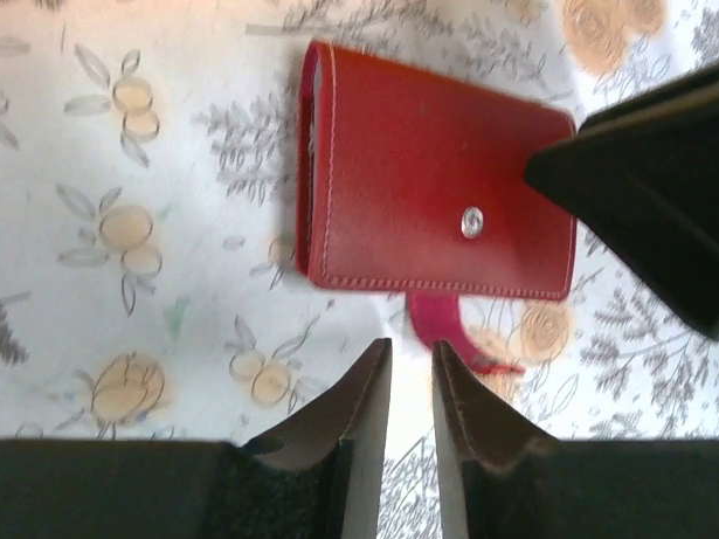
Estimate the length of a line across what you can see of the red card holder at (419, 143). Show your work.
True size ≈ 6.8 cm
Edge pixels: (431, 290), (442, 76)
Apparent size = √((442 − 431)² + (290 − 76)²) = 214 px
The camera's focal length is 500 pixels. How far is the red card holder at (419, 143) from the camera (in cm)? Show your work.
Distance = focal length × true size ÷ apparent size = 500 × 6.8 ÷ 214 = 15.9 cm
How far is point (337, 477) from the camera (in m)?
0.053
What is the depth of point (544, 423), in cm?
21.1
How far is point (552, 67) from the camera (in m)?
0.216
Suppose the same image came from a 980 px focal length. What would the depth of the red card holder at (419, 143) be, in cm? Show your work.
Distance = focal length × true size ÷ apparent size = 980 × 6.8 ÷ 214 = 31.1 cm
